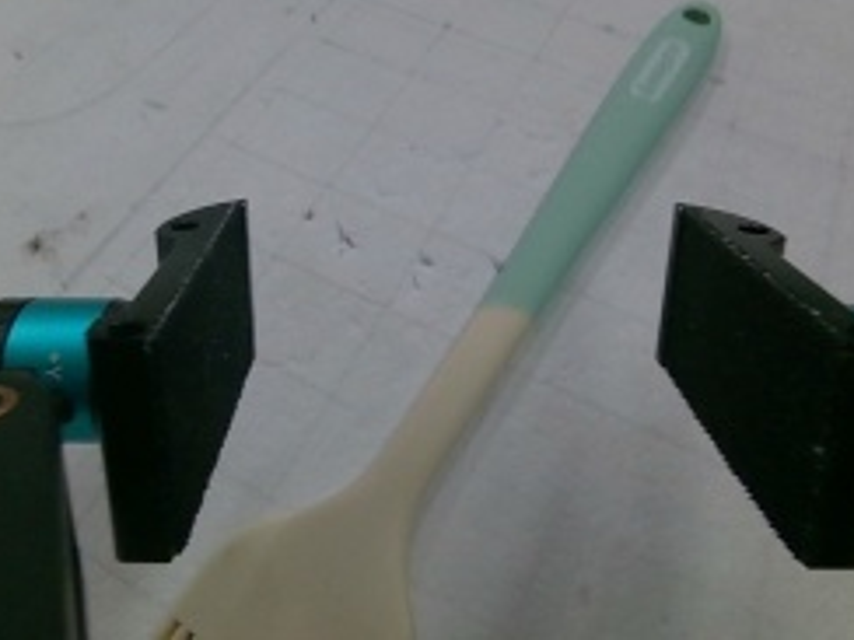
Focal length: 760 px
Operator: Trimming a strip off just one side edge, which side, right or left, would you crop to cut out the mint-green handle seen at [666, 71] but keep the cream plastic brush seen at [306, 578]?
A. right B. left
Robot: A.
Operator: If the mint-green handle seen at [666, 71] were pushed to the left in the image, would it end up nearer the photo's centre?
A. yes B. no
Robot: A.
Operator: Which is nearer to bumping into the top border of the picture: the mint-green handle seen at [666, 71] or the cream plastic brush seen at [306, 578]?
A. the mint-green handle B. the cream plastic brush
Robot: A.
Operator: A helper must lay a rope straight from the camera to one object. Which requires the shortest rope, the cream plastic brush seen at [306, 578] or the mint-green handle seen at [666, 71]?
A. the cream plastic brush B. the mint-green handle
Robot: A.
